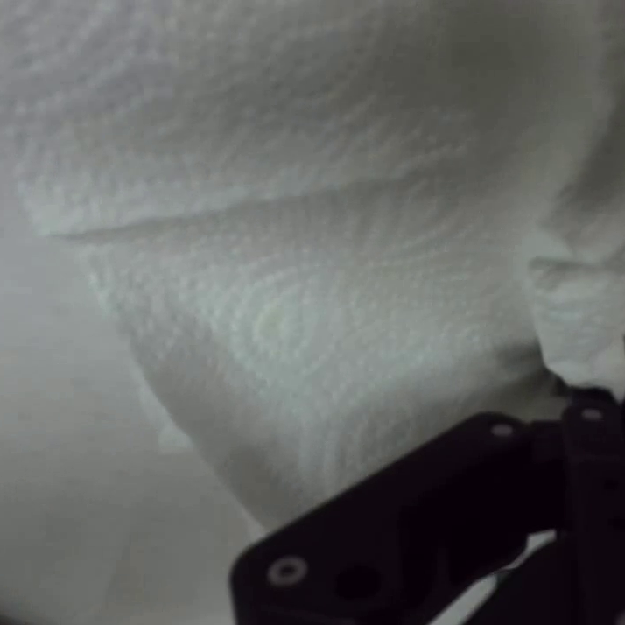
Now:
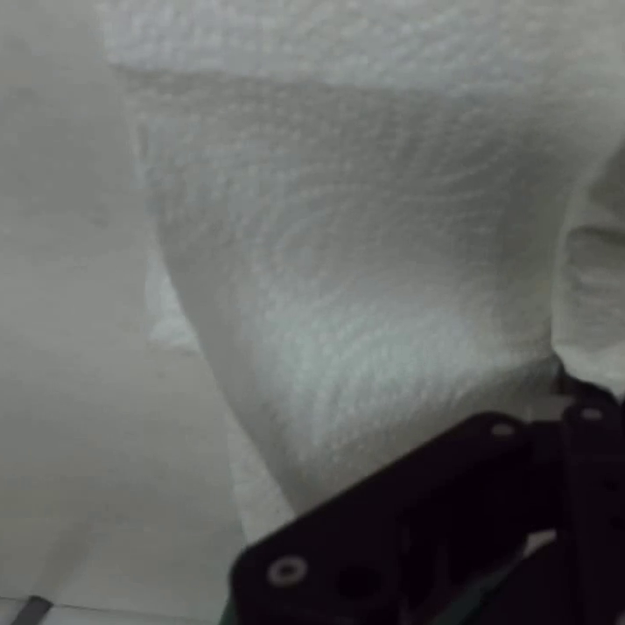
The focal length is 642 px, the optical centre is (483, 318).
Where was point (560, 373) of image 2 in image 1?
moved
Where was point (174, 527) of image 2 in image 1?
hidden
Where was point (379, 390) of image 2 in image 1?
out of view
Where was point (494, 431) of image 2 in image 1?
on the gripper
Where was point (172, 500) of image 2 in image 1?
hidden
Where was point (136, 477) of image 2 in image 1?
hidden
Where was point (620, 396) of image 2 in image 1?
on the gripper
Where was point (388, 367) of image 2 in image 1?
out of view
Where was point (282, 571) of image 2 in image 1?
on the gripper
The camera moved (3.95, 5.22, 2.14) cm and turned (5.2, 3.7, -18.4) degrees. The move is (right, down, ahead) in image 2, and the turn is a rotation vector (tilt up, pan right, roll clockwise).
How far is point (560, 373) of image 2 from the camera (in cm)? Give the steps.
In image 1: it moved, so can't triangulate
Estimated depth: about 15.9 cm
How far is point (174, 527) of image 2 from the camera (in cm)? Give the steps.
In image 1: hidden, so can't triangulate
Estimated depth: about 27.6 cm
